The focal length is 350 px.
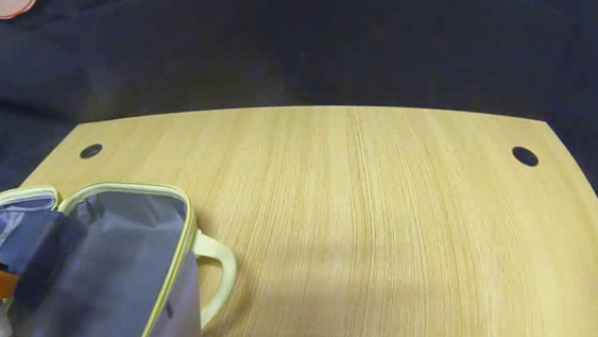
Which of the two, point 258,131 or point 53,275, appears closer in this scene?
point 53,275

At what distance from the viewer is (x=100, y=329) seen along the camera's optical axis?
0.305 m

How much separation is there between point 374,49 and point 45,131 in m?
0.808

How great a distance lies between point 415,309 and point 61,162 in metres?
0.744

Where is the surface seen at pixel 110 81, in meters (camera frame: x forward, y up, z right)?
(0.630, 0.224, -0.377)

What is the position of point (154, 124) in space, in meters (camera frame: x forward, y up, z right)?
(0.697, 0.114, -0.307)

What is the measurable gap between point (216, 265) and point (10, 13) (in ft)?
2.302

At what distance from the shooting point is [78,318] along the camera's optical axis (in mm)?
313

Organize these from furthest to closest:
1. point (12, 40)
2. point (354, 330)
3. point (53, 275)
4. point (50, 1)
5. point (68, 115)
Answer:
point (68, 115)
point (12, 40)
point (50, 1)
point (53, 275)
point (354, 330)

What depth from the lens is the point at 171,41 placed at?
560mm

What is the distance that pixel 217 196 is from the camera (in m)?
0.497

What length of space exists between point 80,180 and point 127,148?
0.409ft

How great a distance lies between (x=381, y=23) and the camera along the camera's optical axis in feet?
1.680

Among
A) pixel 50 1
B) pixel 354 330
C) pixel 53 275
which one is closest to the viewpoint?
pixel 354 330

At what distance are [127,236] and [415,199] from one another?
0.413 m

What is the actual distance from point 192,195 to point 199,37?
315 mm

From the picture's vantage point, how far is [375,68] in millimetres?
585

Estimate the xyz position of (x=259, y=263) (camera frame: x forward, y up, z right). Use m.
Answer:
(0.395, -0.127, -0.043)

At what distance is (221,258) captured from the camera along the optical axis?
353 mm

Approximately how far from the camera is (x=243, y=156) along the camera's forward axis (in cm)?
57.0

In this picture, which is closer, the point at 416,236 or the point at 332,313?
the point at 332,313

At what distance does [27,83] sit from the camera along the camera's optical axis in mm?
617

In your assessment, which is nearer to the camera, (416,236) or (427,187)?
(416,236)
